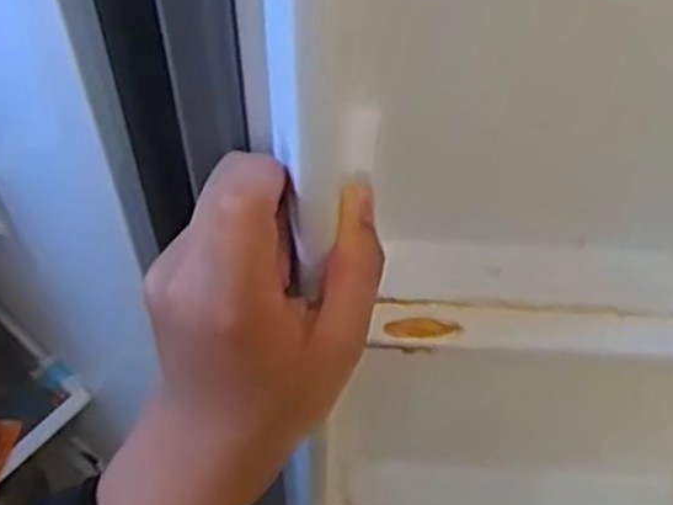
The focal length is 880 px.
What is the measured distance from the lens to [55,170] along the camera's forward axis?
70.6 cm

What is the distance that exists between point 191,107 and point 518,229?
15.9cm

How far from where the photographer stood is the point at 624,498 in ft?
2.018

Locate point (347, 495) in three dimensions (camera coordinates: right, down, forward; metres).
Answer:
(0.007, 0.151, 0.571)

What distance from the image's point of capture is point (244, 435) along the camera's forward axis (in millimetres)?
316

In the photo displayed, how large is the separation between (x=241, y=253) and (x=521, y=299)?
6.83 inches

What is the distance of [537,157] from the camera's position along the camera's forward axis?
35.5cm

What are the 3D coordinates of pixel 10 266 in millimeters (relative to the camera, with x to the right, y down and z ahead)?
(-271, 9, 732)

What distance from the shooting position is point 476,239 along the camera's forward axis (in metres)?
0.374

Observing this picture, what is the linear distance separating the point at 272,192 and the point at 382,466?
352 millimetres

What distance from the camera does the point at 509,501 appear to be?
0.612 m

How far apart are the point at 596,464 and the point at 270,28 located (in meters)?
0.450

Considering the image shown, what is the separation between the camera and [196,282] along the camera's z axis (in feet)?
0.902

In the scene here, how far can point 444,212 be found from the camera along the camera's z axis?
0.367m

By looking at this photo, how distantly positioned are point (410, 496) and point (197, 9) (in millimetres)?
423

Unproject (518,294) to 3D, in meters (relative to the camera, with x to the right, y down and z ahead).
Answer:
(0.081, 0.017, 0.391)

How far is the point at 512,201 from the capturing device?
1.200ft
